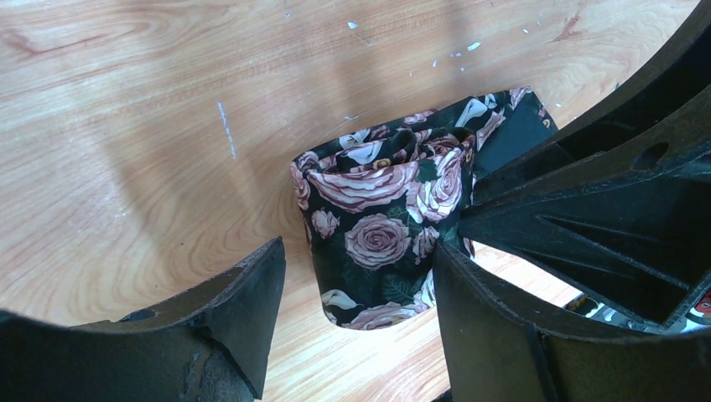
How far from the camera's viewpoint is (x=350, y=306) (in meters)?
0.143

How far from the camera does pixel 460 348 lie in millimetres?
105

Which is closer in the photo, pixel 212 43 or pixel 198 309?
pixel 198 309

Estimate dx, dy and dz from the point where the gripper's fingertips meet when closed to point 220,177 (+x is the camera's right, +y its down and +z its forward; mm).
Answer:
(-57, -28, 1)

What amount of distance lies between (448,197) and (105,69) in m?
0.131

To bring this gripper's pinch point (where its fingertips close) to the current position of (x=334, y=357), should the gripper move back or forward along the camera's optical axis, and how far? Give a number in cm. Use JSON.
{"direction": "forward", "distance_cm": 5.1}

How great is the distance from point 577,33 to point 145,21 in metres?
0.232

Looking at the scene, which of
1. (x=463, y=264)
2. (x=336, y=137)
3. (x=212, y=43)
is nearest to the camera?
(x=463, y=264)

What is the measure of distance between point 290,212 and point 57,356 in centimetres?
12.9

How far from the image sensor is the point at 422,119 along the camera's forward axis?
0.179 meters

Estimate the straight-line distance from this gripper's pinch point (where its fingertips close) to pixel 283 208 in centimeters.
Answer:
4.1

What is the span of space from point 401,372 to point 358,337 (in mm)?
46

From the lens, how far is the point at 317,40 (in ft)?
0.505

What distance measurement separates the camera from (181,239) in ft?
0.493

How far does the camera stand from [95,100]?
0.413 feet

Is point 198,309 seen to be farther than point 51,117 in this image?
No

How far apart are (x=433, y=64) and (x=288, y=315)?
14.6 cm

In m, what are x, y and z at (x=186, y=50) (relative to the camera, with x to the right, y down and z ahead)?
(-0.066, -0.058, 0.134)

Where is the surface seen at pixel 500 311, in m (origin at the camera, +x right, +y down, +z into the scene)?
(0.030, 0.023, 0.079)

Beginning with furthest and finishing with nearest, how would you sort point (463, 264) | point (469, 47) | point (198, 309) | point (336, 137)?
point (469, 47) > point (336, 137) > point (463, 264) > point (198, 309)

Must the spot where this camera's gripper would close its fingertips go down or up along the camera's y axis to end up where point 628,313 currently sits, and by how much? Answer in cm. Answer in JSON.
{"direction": "down", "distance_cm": 2.2}

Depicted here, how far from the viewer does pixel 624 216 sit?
116 mm

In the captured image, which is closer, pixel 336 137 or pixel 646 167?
pixel 646 167

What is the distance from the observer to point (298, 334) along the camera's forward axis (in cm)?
18.7

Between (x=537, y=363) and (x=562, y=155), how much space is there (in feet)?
0.341

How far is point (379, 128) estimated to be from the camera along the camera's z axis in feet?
0.570

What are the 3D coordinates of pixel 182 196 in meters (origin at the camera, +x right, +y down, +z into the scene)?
(-0.073, -0.003, 0.146)
